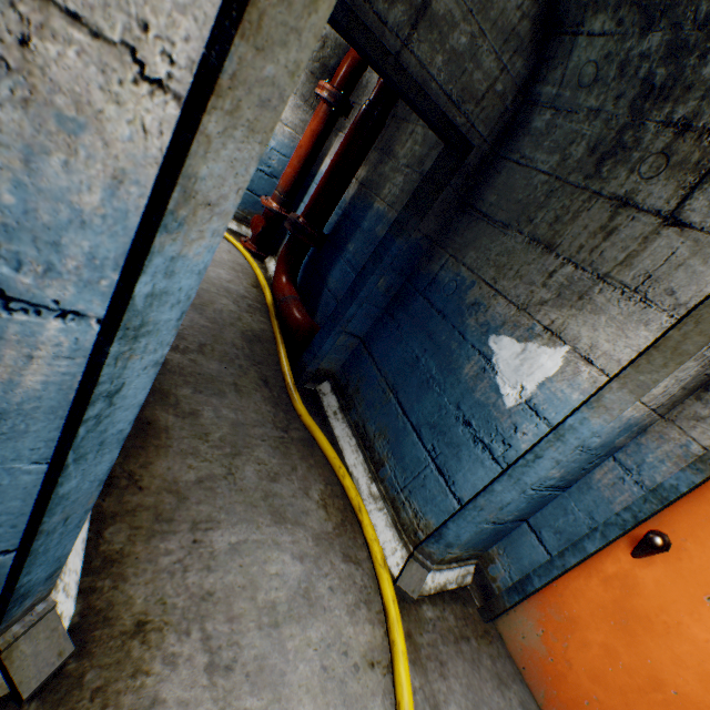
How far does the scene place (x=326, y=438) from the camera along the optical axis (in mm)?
2656

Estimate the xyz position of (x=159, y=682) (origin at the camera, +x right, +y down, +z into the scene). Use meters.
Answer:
(-0.66, 1.11, 1.20)

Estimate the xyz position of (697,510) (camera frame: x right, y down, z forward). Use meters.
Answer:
(1.66, 0.75, 1.72)

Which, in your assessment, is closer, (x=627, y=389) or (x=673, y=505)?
(x=627, y=389)

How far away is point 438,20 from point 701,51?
115 centimetres

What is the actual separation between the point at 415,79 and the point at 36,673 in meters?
2.87

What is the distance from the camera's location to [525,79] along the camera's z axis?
2.15 meters

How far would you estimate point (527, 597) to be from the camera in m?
2.16

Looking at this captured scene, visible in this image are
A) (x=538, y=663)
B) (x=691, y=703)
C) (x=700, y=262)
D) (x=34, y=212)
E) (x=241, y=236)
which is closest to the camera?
(x=34, y=212)

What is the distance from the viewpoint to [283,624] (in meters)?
1.57

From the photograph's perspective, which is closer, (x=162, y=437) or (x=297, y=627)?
(x=297, y=627)

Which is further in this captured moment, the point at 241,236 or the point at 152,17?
the point at 241,236

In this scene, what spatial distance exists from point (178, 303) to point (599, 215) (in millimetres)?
2028

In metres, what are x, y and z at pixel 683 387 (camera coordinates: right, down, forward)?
(1.57, 0.16, 1.69)

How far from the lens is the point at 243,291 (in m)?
3.91

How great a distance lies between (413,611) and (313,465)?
1024 mm

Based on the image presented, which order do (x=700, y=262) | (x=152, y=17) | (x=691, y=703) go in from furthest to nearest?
(x=691, y=703)
(x=700, y=262)
(x=152, y=17)

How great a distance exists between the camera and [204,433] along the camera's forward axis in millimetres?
2119

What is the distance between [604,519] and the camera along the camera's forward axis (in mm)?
1948

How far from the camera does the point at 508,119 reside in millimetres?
2266

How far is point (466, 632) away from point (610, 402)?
5.25 feet

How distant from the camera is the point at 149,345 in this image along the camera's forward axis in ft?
2.07

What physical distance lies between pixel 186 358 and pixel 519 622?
108 inches
